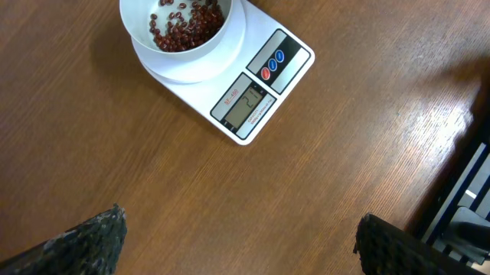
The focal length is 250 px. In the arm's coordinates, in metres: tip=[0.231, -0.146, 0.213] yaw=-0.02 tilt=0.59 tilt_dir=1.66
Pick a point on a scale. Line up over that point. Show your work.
Scale: at (235, 84)
Going straight down, the gripper lands at: (256, 187)
Error right in the picture ≈ -0.027 m
Error up in the picture ≈ 0.127 m
Picture right, in the arm's axes = (cos(yaw), sin(yaw)) = (cos(-0.02), sin(-0.02)) = (1.000, -0.020)
Picture up, in the arm's axes = (-sin(yaw), cos(yaw)) = (0.020, 1.000)
Move = error right × picture right + error up × picture up = -0.027 × (1.000, -0.020) + 0.127 × (0.020, 1.000) = (-0.024, 0.128) m
Goal = tip + move = (0.231, -0.146) + (-0.024, 0.128) = (0.207, -0.018) m
Distance to move = √((-0.024)² + 0.128²) = 0.130 m
Lined up already (within 0.02 m)? 0.130 ≥ 0.02, so no
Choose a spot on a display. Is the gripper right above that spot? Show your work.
Display: at (250, 98)
Going straight down, the gripper lands at: (256, 187)
Error right in the picture ≈ -0.007 m
Error up in the picture ≈ 0.111 m
Picture right, in the arm's axes = (cos(yaw), sin(yaw)) = (cos(-0.02), sin(-0.02)) = (1.000, -0.020)
Picture up, in the arm's axes = (-sin(yaw), cos(yaw)) = (0.020, 1.000)
Move = error right × picture right + error up × picture up = -0.007 × (1.000, -0.020) + 0.111 × (0.020, 1.000) = (-0.005, 0.111) m
Goal = tip + move = (0.231, -0.146) + (-0.005, 0.111) = (0.226, -0.035) m
Distance to move = √((-0.005)² + 0.111²) = 0.111 m
Lined up (within 0.02 m)? 0.111 ≥ 0.02, so no
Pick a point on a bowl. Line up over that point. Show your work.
Bowl: at (138, 14)
Going straight down, the gripper lands at: (256, 187)
Error right in the picture ≈ -0.135 m
Error up in the picture ≈ 0.199 m
Picture right, in the arm's axes = (cos(yaw), sin(yaw)) = (cos(-0.02), sin(-0.02)) = (1.000, -0.020)
Picture up, in the arm's axes = (-sin(yaw), cos(yaw)) = (0.020, 1.000)
Move = error right × picture right + error up × picture up = -0.135 × (1.000, -0.020) + 0.199 × (0.020, 1.000) = (-0.131, 0.202) m
Goal = tip + move = (0.231, -0.146) + (-0.131, 0.202) = (0.100, 0.056) m
Distance to move = √((-0.131)² + 0.202²) = 0.241 m
Lined up already (within 0.02 m)? 0.241 ≥ 0.02, so no
